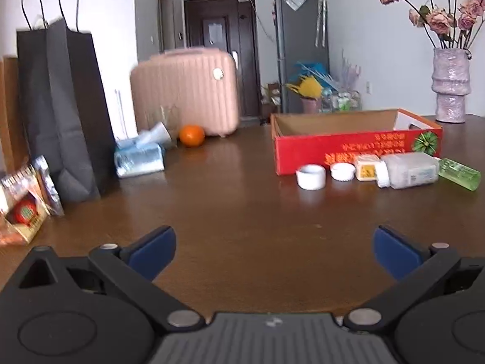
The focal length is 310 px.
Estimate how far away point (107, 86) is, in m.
2.738
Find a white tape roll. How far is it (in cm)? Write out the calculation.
Position in the image: (310, 176)
Endpoints: (296, 177), (325, 177)
Span in pixels = 325 − 296 = 29 px
Physical span ≈ 4.6 cm
Distance = focal length × physical span ÷ span in pixels = 310 × 4.6 ÷ 29 = 49.2 cm
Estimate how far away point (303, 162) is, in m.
0.543
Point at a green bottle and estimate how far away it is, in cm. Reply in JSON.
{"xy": [460, 174], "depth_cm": 43.2}
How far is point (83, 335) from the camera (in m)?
0.046
